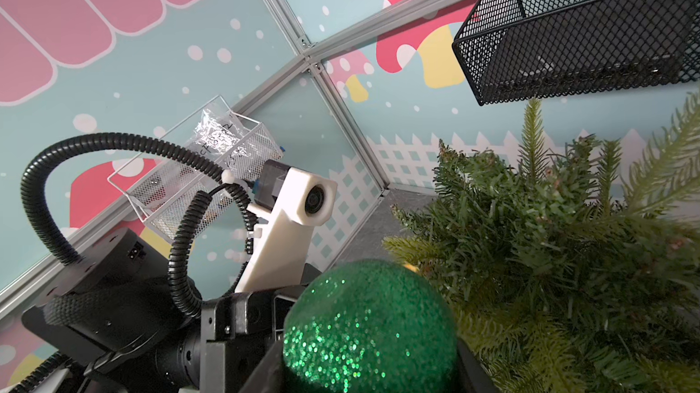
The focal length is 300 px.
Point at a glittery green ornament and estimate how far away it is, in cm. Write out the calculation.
Pixel: (368, 342)
Opposite edges: (286, 365), (455, 365)
Size in the image = 455 − 286 = 169 px
True size ≈ 4.4 cm
Depth = focal length × true size ÷ size in the image = 300 × 4.4 ÷ 169 = 7.8 cm
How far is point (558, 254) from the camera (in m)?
0.166
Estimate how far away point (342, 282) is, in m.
0.087
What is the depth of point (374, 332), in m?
0.077
